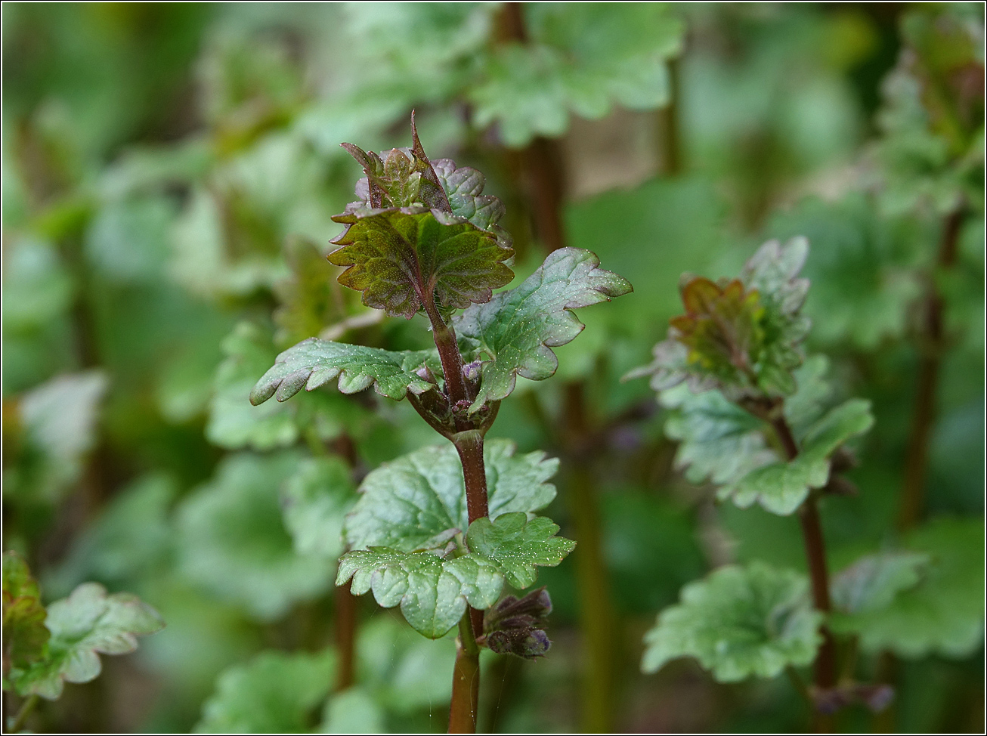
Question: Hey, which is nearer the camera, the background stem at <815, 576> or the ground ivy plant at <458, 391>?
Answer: The ground ivy plant

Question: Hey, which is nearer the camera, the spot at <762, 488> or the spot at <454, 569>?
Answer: The spot at <454, 569>

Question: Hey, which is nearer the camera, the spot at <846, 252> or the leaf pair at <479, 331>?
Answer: The leaf pair at <479, 331>

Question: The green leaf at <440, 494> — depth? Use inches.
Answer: ~7.2 inches

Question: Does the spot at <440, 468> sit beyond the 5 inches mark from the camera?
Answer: Yes

